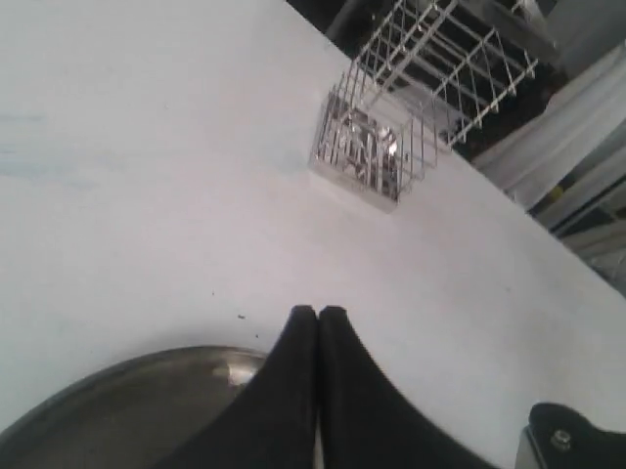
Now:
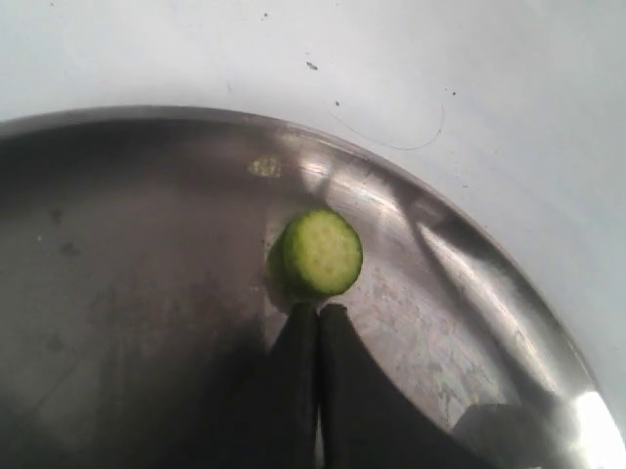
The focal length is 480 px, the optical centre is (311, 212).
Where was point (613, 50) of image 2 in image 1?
[447, 269]
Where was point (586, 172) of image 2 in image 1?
[424, 363]
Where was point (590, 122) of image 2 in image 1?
[427, 327]
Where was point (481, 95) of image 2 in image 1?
hidden
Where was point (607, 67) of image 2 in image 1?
[441, 284]
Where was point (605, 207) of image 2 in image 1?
[440, 386]
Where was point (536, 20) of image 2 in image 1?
[384, 265]
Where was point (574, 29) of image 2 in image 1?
[414, 263]
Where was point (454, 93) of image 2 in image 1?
hidden
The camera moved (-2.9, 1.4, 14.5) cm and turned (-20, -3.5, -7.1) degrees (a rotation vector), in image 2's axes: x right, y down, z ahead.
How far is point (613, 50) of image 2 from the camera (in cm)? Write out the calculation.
Match in image 1: (447, 269)
Lens distortion: small
Corrected for the turn = (447, 269) rotated by (20, 3.5, 7.1) degrees = (484, 118)
Parallax in x = 484 − 613 = -129 px
Pixels from centre = 484 − 311 = 173 px
Depth = (focal length × move right − pixels from centre × move ahead) / parallax = (480 × (-2.9) − 173 × 14.5) / (-129) = (-1392 − 2508.5) / (-129) = -3900.5 / (-129) = 30.2 cm
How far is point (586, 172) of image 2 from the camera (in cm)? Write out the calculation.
Match in image 1: (424, 363)
Lens distortion: small
Corrected for the turn = (424, 363) rotated by (20, 3.5, 7.1) degrees = (440, 206)
Parallax in x = 440 − 586 = -146 px
Pixels from centre = 440 − 311 = 129 px
Depth = (focal length × move right − pixels from centre × move ahead) / parallax = (480 × (-2.9) − 129 × 14.5) / (-146) = (-1392 − 1870.5) / (-146) = -3262.5 / (-146) = 22.3 cm
